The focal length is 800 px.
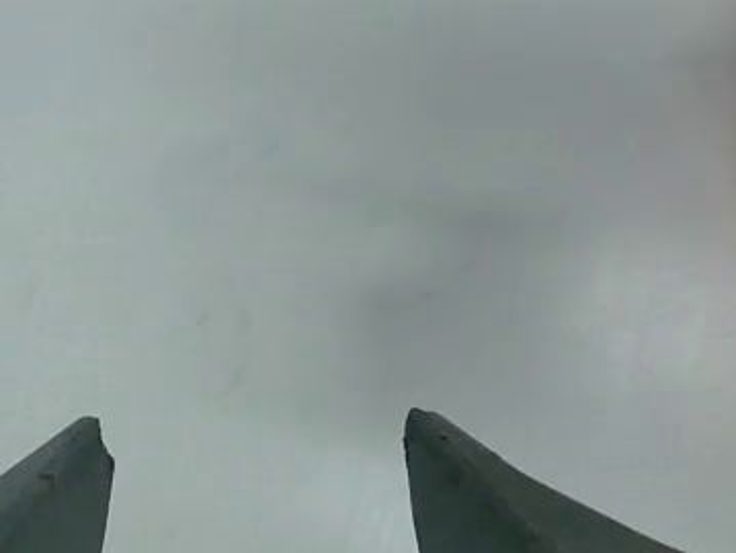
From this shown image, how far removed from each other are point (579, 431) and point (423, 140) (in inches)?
4.47

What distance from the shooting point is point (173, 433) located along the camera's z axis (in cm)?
30.9

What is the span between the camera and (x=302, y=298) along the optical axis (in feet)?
0.974

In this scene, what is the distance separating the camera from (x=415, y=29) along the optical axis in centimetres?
28.4

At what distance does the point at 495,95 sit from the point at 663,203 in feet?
0.213

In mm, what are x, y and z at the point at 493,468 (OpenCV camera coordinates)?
(18, 27, 116)

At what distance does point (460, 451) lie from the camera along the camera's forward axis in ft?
0.402

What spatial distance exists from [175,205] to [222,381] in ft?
0.231

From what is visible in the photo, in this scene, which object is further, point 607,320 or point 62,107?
point 62,107

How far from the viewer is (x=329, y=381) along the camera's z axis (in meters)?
0.297

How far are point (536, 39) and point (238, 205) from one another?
0.383ft

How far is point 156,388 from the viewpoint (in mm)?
310

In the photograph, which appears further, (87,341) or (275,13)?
(87,341)

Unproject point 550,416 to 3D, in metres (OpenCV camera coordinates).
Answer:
(0.062, 0.049, 0.283)

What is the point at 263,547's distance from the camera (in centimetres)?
30.5

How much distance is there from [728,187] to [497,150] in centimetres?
7.2

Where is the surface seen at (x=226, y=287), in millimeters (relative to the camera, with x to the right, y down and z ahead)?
(-54, 4, 302)

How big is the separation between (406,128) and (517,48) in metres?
0.044

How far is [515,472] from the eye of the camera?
11.4 cm

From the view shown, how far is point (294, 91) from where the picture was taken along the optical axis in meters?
0.293

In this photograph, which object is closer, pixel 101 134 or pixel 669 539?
pixel 669 539
